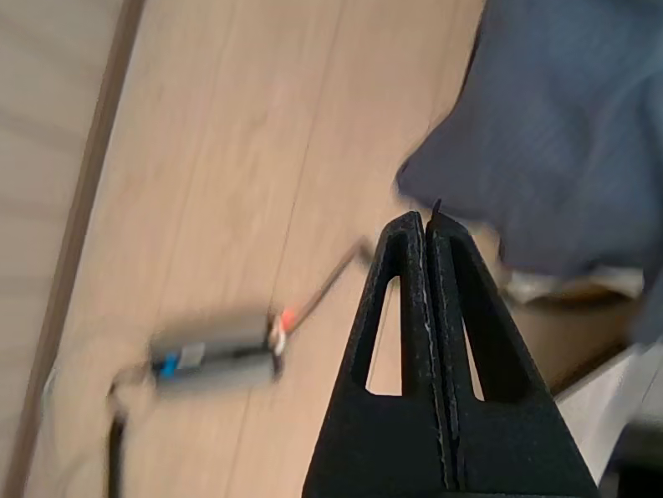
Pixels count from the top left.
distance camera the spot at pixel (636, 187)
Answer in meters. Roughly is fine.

0.35 meters

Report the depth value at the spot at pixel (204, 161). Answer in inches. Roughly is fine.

38 inches

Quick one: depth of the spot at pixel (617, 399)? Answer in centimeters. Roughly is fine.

60 centimeters

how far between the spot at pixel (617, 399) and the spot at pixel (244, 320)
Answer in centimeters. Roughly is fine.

59 centimeters

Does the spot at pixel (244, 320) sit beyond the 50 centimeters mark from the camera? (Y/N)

Y

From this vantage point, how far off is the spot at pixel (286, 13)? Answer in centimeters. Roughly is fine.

94 centimeters

